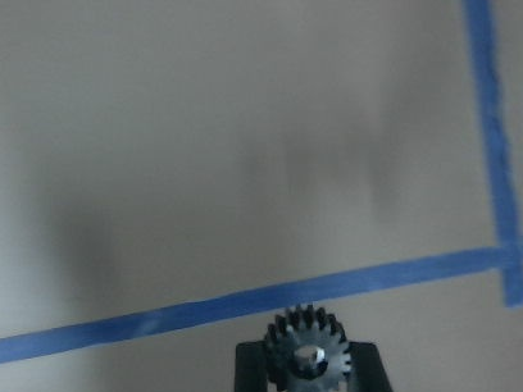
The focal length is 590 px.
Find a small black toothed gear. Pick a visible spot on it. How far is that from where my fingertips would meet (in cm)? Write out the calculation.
Where the fingertips would meet: pixel (305, 379), depth ≈ 16.0 cm
Small black toothed gear: pixel (305, 342), depth ≈ 15.2 cm
Forward = object depth − fingertip depth = 15.2 − 16.0 = -0.8 cm
Right of the fingertips ≈ -0.1 cm
Down from the fingertips ≈ -1.2 cm
Total distance = √(forward² + right² + down²) = √((-0.8)² + (-0.1)² + (-1.2)²) = 1.4 cm
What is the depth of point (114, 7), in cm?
20.1
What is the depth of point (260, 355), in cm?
14.9
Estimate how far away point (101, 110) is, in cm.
20.8
